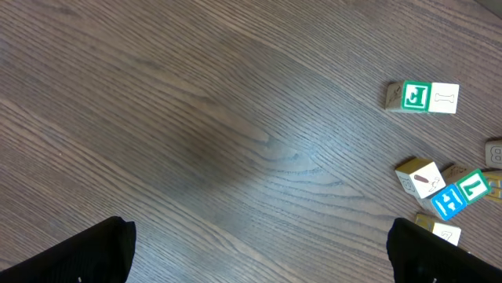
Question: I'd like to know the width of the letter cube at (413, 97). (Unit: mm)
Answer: That'd be about 31mm.

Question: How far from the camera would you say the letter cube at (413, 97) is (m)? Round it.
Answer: 0.26m.

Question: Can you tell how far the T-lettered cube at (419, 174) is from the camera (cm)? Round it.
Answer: Somewhere near 27cm.

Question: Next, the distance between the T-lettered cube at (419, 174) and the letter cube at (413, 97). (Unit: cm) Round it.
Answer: I'd say 8cm.

